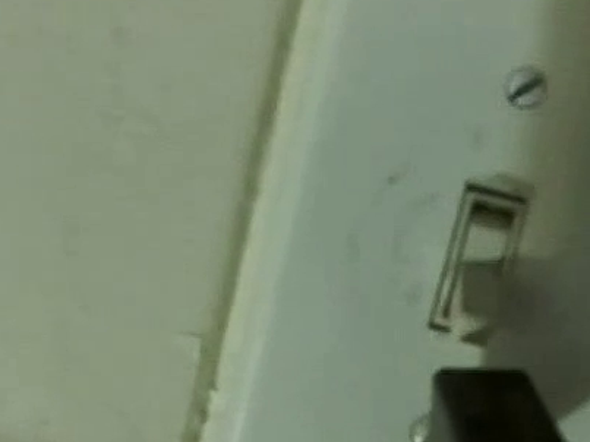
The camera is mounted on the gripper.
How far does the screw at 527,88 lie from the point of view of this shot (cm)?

18.2

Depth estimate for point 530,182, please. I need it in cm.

18.2

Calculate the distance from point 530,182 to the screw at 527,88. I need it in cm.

1.6

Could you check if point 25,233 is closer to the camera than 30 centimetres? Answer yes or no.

Yes.

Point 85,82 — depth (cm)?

18.4

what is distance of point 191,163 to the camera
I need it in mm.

185

